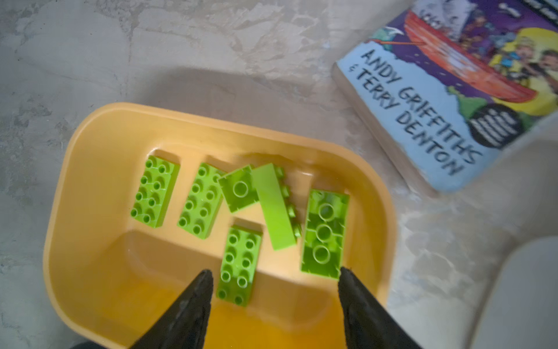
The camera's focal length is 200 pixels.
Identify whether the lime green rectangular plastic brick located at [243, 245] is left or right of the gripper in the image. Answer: Pretty sure it's left.
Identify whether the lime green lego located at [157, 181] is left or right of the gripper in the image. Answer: Pretty sure it's left.
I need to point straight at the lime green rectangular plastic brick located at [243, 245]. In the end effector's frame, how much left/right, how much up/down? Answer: You'd move 32 millimetres to the left and 52 millimetres down.
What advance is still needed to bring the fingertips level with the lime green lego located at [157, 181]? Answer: I'd say 110 millimetres.
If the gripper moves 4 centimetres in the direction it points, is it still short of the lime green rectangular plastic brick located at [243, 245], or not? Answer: yep
